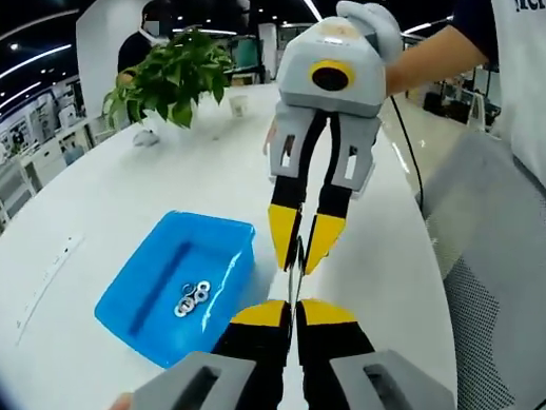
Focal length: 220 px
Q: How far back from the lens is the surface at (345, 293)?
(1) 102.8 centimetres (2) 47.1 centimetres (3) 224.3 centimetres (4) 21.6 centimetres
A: (4) 21.6 centimetres
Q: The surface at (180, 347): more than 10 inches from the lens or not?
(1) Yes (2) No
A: (2) No
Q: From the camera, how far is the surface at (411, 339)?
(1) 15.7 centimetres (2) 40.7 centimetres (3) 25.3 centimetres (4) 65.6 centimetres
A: (1) 15.7 centimetres
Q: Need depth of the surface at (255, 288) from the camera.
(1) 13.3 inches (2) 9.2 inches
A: (2) 9.2 inches
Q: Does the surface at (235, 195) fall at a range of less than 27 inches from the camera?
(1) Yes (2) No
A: (1) Yes
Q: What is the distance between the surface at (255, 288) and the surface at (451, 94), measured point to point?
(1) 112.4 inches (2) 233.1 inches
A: (2) 233.1 inches
